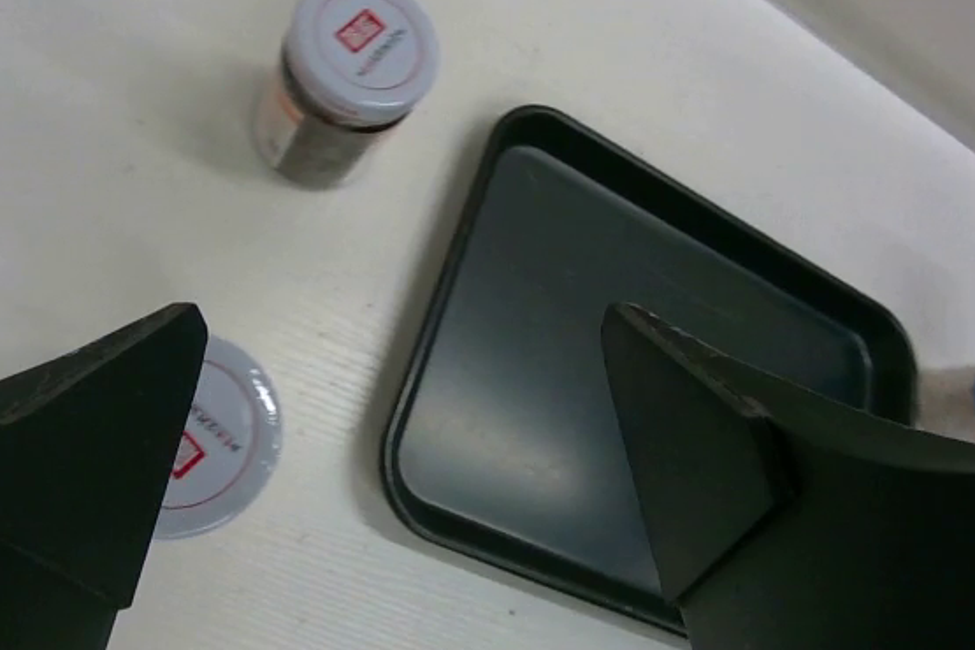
Please tell me the depth of the tray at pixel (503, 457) as seen from the camera. (Unit: cm) Roughly is fine. Tell me briefly.
About 35 centimetres.
Lateral shift needed to align the end effector with the tray (cm)? Roughly is fine. Tell me briefly.
5 centimetres right, more or less.
